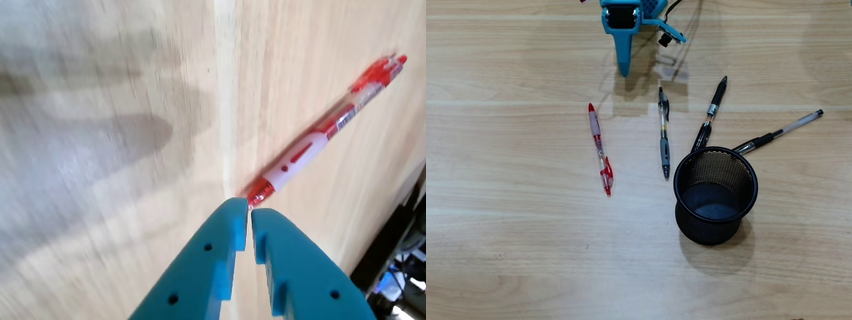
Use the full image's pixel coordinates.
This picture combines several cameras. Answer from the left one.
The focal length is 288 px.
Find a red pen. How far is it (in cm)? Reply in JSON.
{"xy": [328, 125], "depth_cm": 24.1}
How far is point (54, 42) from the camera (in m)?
0.103
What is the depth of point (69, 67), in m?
0.110
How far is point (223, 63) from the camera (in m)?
0.156
